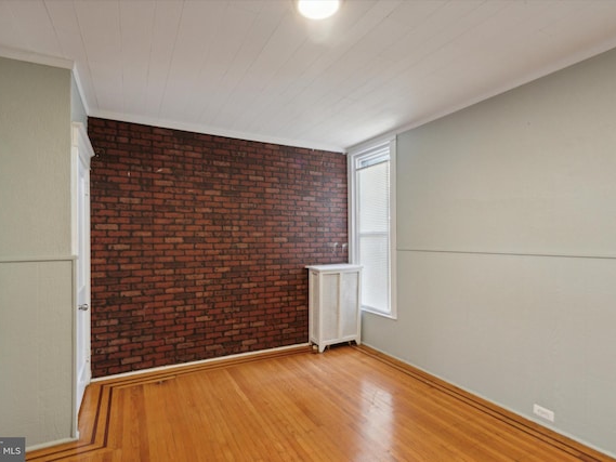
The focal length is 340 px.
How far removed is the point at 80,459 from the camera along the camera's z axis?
2120 mm

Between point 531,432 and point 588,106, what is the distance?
2291 millimetres

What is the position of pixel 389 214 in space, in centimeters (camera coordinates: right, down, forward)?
(95, -19, 408)

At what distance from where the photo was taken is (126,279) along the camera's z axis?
334 centimetres

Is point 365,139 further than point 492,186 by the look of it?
Yes

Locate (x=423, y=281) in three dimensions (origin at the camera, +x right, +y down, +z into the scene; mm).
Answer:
(1191, 525, 3596)

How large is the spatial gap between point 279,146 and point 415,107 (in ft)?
5.46

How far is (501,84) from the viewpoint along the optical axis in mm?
2788

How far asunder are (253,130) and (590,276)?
10.7 feet

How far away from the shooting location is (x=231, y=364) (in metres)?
3.71

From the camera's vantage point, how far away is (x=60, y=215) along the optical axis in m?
2.29

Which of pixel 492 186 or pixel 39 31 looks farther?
pixel 492 186

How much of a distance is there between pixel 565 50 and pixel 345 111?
5.47 feet

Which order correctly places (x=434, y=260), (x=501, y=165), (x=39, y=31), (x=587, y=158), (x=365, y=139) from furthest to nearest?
(x=365, y=139)
(x=434, y=260)
(x=501, y=165)
(x=587, y=158)
(x=39, y=31)

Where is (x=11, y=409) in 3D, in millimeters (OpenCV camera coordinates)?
(-1904, 1146, 2143)

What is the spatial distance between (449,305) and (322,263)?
1.72 m

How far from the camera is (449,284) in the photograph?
3.33 m

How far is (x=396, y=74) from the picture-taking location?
8.42 feet

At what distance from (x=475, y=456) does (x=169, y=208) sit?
3.31 m

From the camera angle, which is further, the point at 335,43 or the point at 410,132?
the point at 410,132

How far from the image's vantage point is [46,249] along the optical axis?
2255 millimetres

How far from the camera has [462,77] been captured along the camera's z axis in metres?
2.65

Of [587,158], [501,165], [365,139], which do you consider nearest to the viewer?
[587,158]
